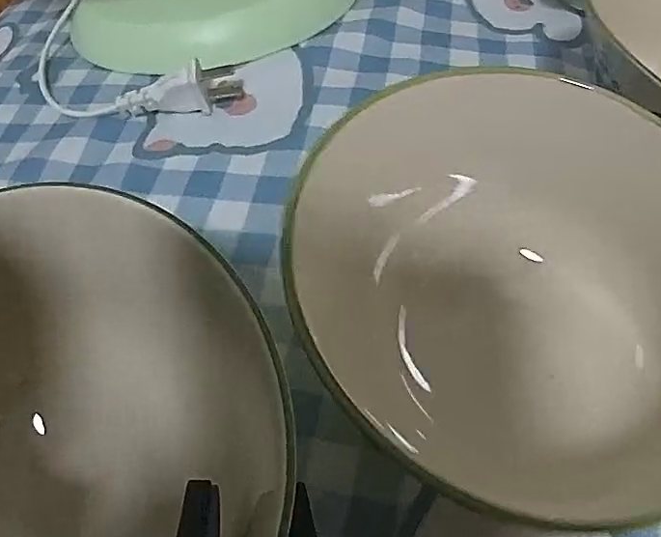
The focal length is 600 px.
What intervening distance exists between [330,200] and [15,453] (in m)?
0.110

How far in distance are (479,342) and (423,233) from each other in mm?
34

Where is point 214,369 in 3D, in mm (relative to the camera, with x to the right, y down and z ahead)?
(-25, 22, 128)

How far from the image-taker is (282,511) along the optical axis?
93 mm

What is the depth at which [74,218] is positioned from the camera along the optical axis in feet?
0.443

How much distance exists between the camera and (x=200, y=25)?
0.905 ft

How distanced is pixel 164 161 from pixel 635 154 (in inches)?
7.12

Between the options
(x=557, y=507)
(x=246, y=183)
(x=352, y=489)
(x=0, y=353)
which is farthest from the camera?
(x=246, y=183)

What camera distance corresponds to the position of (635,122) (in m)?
0.153

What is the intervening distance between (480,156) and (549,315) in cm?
4.9

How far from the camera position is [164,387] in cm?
14.0

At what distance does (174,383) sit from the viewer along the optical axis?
0.454ft

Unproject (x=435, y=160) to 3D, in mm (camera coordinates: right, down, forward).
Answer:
(30, -30, 163)

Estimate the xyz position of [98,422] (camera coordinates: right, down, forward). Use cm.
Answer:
(-6.2, 4.1, 14.7)

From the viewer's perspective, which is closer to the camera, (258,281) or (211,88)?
(258,281)

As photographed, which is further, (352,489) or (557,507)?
(352,489)

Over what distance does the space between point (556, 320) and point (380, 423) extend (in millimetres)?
83

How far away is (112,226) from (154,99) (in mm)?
137

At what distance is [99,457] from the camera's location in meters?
0.147

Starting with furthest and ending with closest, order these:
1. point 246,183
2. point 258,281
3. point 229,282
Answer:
point 246,183
point 258,281
point 229,282

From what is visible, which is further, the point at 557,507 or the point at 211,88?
the point at 211,88

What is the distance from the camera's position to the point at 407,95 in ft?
0.516

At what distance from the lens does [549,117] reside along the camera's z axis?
0.161 meters
